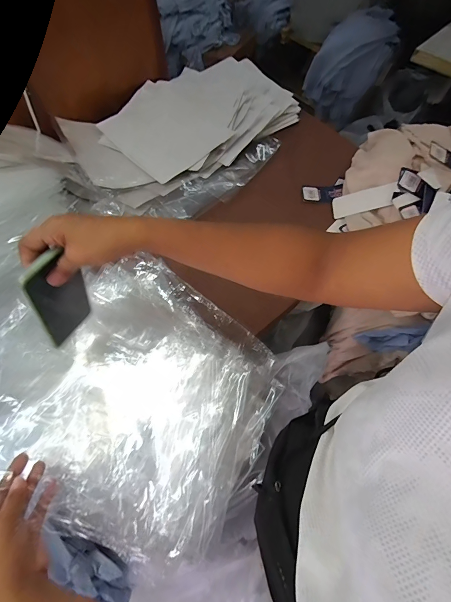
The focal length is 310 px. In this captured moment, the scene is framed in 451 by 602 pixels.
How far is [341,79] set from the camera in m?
1.46

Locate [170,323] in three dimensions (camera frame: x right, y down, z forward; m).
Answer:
(-0.093, 0.038, 0.518)

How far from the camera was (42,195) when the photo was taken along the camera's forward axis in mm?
476

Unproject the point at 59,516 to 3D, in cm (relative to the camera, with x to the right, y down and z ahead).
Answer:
(-21.5, 27.7, 39.5)

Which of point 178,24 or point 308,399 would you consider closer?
point 308,399

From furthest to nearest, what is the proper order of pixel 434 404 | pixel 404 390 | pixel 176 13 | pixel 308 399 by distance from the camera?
pixel 176 13 → pixel 308 399 → pixel 404 390 → pixel 434 404

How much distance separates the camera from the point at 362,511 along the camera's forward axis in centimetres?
22.0

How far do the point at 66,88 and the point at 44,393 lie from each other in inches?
28.29

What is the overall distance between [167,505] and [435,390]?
1.181 ft

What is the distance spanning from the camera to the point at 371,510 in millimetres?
213

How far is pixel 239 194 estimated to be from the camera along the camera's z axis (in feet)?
2.12

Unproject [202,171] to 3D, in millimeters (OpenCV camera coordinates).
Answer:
(-51, -283, 668)

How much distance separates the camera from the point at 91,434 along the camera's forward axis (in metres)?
0.44

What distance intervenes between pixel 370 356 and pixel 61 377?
2.229 ft

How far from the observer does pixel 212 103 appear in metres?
0.74

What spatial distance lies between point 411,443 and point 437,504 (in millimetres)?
37

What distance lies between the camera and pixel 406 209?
1.889ft

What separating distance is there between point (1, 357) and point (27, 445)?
0.13 metres

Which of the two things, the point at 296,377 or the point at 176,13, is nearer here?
the point at 296,377

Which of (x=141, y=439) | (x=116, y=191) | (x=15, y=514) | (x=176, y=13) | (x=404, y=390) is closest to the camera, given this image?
(x=404, y=390)

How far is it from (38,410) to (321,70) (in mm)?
1756

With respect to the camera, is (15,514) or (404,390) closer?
(404,390)

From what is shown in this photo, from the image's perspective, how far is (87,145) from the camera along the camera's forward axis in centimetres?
66.1
